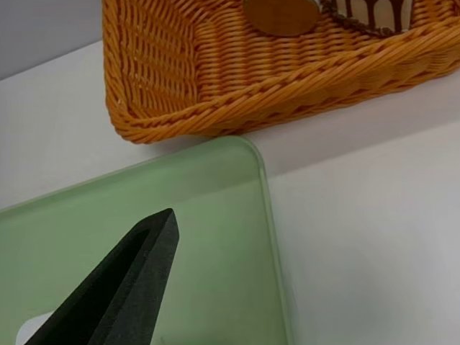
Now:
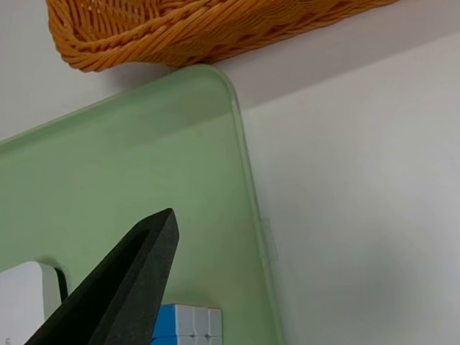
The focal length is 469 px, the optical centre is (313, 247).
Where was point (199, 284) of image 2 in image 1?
[225, 335]
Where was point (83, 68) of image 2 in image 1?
[135, 141]
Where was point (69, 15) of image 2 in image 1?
[124, 93]
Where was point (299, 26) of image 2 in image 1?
[322, 106]
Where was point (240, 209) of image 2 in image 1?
[264, 266]
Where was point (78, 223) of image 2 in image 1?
hidden
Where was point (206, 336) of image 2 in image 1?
out of view
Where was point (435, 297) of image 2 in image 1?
out of view
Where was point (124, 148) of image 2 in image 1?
[159, 205]
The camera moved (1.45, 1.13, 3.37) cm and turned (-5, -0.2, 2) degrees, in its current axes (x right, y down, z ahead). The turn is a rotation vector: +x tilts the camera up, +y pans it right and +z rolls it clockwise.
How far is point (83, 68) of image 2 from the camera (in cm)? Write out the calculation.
In image 1: (135, 141)
Lens distortion: small
Without the rotation = (135, 141) rotated by (5, 0.2, -2) degrees = (128, 104)
Disparity in x = 128 - 83 = 45 px
Pixels from centre = 128 - 313 = -185 px
Depth = (focal length × move right - pixels from centre × move ahead) / disparity = (469 × 1.45 - (-185) × 3.37) / 45 = (680.05 - (-623.45)) / 45 = 1303.5 / 45 = 29.0 cm
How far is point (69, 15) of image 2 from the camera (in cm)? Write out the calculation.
In image 1: (124, 93)
Lens distortion: small
Without the rotation = (124, 93) rotated by (5, 0.2, -2) degrees = (114, 53)
Disparity in x = 114 - 69 = 45 px
Pixels from centre = 114 - 313 = -199 px
Depth = (focal length × move right - pixels from centre × move ahead) / disparity = (469 × 1.45 - (-199) × 3.37) / 45 = (680.05 - (-670.63)) / 45 = 1350.68 / 45 = 30.0 cm
